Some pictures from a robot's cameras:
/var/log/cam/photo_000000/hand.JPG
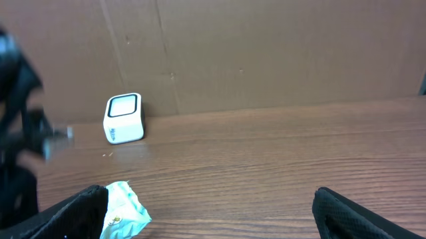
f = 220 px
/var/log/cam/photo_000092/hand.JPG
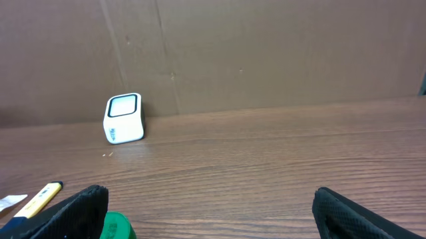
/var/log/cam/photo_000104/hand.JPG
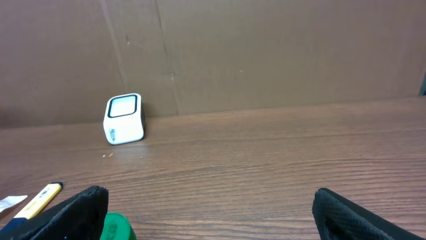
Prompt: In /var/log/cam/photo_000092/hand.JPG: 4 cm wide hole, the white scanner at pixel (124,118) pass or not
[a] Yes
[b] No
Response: [b] No

